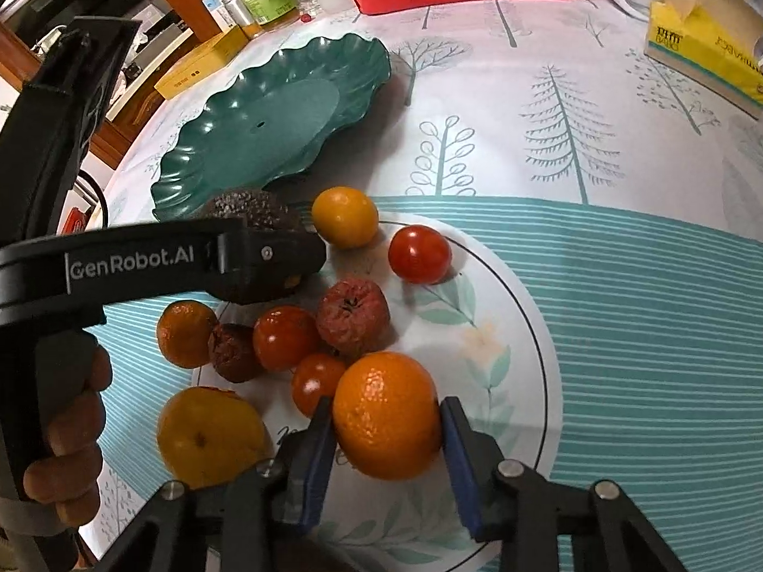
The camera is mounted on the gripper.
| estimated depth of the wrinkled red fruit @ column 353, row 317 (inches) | 5.2 |
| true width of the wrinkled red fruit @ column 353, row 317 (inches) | 1.3 |
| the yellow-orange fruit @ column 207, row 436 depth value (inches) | 4.6 |
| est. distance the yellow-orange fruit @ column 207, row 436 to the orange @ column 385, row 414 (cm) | 7.9 |
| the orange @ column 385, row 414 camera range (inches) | 3.9 |
